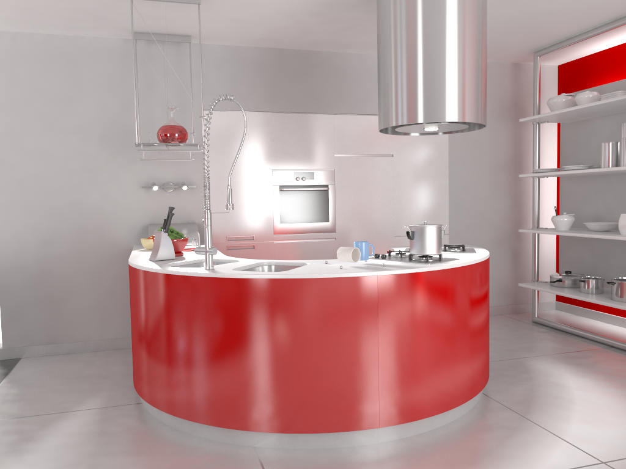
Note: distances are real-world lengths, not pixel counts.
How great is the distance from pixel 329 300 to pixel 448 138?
10.9 ft

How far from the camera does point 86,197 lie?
14.7 ft

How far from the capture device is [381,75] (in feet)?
10.6

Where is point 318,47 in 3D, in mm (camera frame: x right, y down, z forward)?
(52, -1681, 4878)

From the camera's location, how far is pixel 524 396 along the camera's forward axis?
3347 mm

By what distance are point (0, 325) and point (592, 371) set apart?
4.63 m

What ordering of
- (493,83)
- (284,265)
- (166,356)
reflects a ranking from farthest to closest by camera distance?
(493,83), (284,265), (166,356)

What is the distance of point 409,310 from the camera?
272 cm

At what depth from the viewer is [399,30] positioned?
10.0ft

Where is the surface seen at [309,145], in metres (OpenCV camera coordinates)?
(-0.04, -0.82, 4.99)

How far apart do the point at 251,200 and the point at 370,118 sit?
1.38 m

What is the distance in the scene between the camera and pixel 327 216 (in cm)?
508

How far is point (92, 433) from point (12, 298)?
198cm

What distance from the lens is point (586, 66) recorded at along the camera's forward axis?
5.34m

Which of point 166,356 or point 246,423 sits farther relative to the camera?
point 166,356

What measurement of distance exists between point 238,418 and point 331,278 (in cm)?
85

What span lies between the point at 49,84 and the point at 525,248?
15.6 ft

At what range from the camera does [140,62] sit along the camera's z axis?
454 centimetres

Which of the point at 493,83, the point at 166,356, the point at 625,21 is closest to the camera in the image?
the point at 166,356

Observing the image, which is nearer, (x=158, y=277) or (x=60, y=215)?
(x=158, y=277)

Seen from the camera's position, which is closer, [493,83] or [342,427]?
[342,427]

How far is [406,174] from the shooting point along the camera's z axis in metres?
5.29

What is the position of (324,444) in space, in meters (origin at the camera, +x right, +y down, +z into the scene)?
(0.06, 1.05, 2.69)
